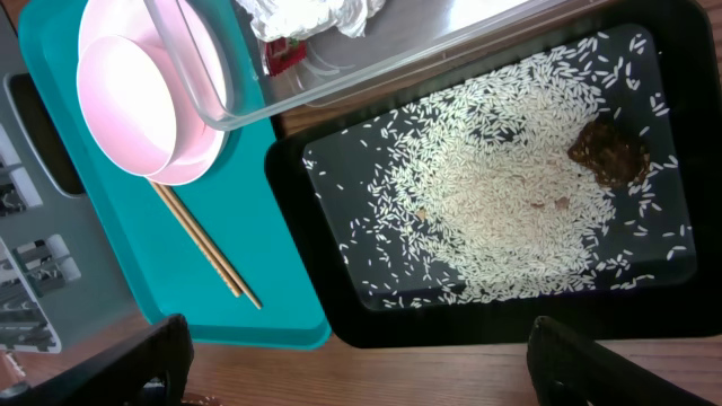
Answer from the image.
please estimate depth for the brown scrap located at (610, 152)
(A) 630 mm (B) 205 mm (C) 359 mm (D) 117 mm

(B) 205 mm

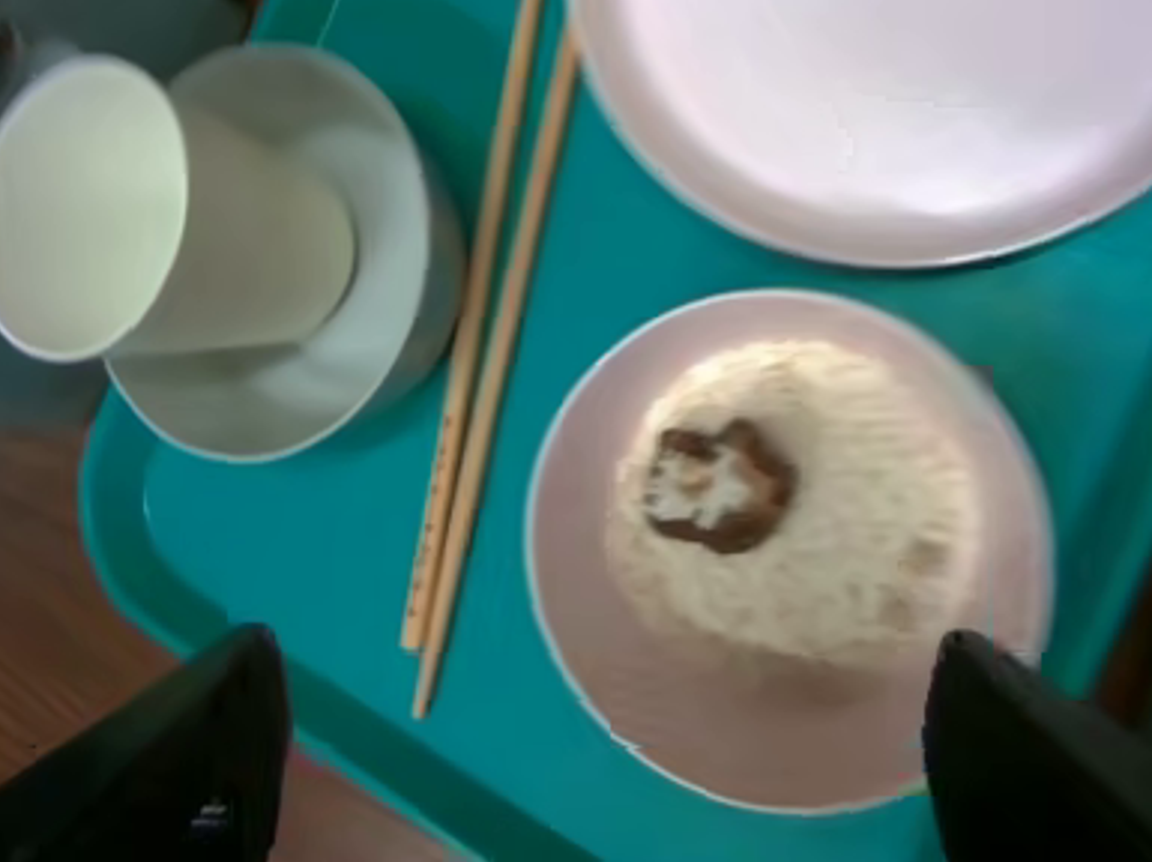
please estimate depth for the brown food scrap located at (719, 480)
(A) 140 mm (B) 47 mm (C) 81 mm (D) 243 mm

(D) 243 mm

